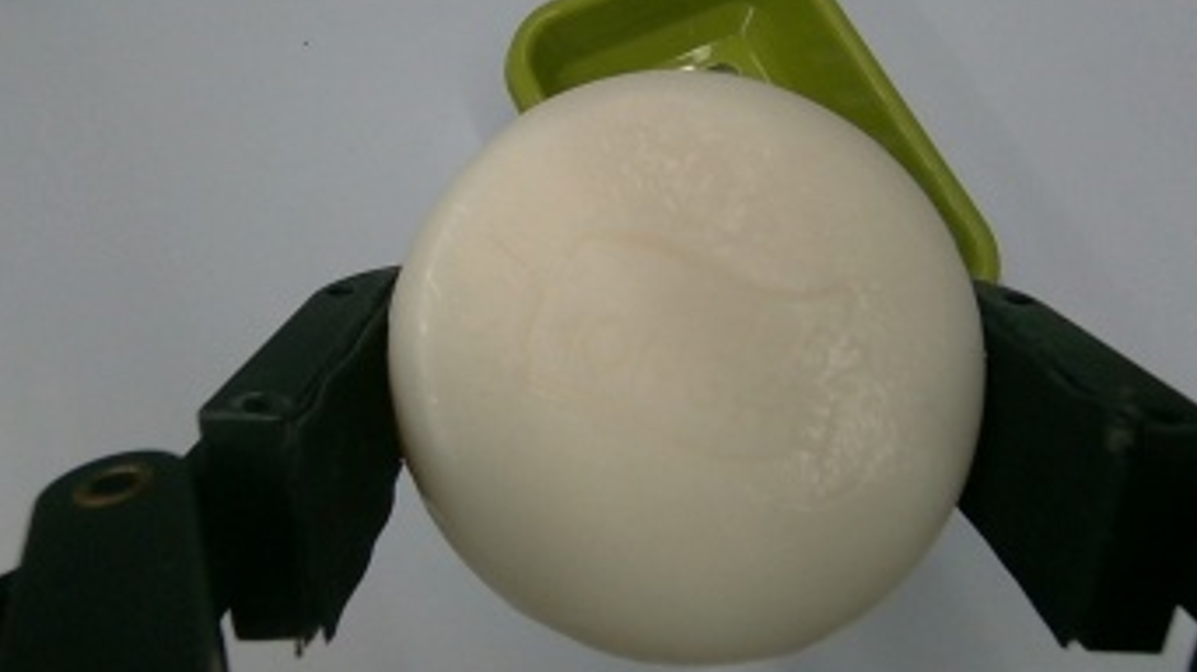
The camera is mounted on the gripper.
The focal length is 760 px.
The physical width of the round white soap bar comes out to 0.058 meters.
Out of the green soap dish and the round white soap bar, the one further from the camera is the green soap dish.
